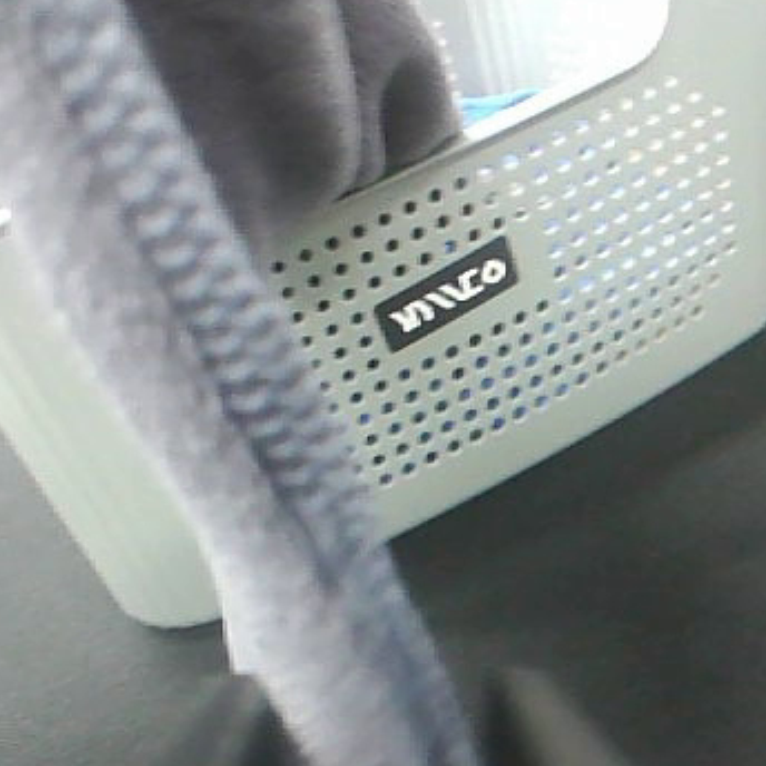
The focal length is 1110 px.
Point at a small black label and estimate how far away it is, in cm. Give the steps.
Position in the image: (430, 303)
Edge pixels: (383, 331), (514, 259)
Size in the image = sqrt((514 - 383)**2 + (331 - 259)**2) = 149 px
True size ~ 5.1 cm
Distance = focal length * true size / size in the image = 1110 * 5.1 / 149 = 38.0 cm
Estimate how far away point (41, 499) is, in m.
0.556
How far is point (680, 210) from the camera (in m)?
0.397
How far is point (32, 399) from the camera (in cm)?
35.1
